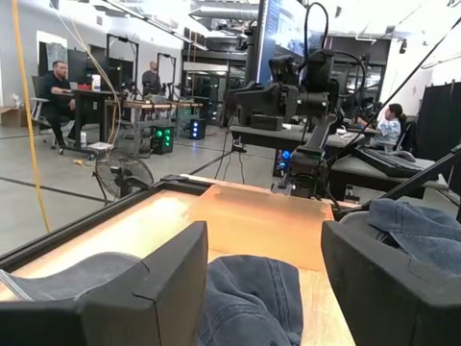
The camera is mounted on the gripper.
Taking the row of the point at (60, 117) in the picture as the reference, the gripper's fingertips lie below it.
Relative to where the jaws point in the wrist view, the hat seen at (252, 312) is 0.170 meters down.
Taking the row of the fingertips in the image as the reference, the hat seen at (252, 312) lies below it.
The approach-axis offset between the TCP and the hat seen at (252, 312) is 0.139 meters.
